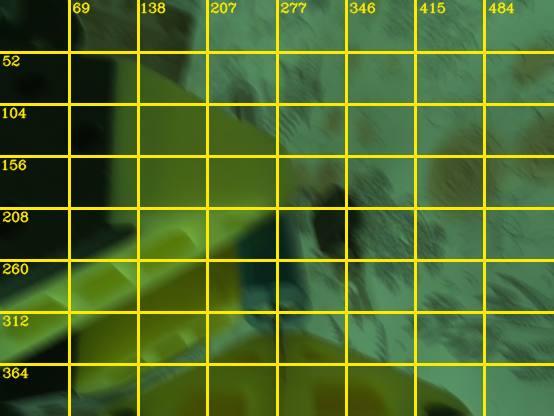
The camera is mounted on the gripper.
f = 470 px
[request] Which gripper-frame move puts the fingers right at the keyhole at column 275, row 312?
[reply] Left by 0.1 cm; up by 0.4 cm; forward by 0.8 cm.
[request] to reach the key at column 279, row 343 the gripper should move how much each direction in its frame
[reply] Left by 0.0 cm; up by 1.0 cm; back by 0.6 cm.
